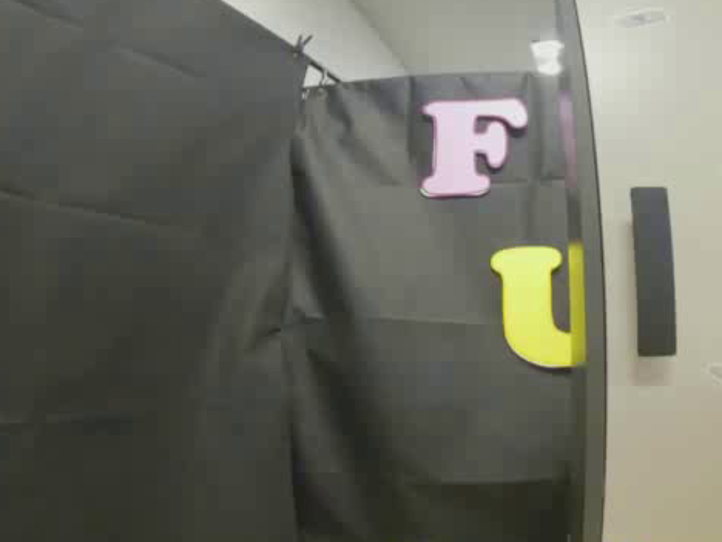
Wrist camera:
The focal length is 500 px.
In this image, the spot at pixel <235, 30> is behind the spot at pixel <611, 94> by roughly 84 cm.
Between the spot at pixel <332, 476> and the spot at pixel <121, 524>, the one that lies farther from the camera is the spot at pixel <332, 476>.
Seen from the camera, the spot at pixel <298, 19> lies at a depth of 229 cm.
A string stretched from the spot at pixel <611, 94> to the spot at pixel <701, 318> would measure 25 cm.
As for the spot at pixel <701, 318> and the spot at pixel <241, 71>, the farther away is the spot at pixel <241, 71>.
